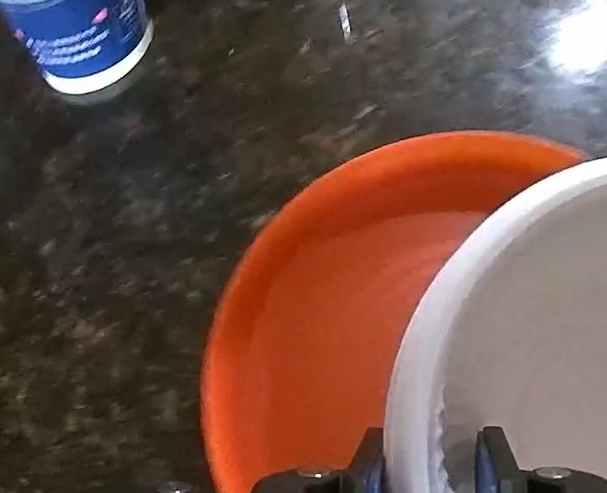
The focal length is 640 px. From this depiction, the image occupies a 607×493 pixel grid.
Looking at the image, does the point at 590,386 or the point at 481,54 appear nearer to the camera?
the point at 590,386

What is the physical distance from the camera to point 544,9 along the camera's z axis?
0.306 metres

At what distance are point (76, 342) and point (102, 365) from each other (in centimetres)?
1.6

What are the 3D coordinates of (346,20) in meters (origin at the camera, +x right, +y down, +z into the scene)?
(0.018, -0.113, 0.308)

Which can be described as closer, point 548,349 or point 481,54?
point 548,349

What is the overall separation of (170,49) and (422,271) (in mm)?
170

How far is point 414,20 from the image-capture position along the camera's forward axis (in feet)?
1.001

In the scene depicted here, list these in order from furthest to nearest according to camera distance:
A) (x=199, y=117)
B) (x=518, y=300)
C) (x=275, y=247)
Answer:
1. (x=199, y=117)
2. (x=275, y=247)
3. (x=518, y=300)

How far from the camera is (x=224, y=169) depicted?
27.5 centimetres

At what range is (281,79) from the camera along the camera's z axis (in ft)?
0.962

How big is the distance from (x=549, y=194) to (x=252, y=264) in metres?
0.115

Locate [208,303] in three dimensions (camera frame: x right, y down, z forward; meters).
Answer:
(-0.038, 0.022, 0.250)

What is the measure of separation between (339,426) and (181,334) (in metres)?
0.072

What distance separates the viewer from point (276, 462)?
0.689ft

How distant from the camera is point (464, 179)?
0.778ft

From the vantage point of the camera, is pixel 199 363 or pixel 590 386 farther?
pixel 199 363

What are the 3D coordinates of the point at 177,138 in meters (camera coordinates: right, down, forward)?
(-0.058, -0.048, 0.284)

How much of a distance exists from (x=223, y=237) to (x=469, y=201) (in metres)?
0.099

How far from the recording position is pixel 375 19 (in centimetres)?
30.7

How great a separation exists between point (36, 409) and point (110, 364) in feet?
0.121

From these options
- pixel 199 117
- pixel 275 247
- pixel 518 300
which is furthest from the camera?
pixel 199 117

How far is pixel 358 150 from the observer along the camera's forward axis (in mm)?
274

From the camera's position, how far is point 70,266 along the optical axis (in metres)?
0.261
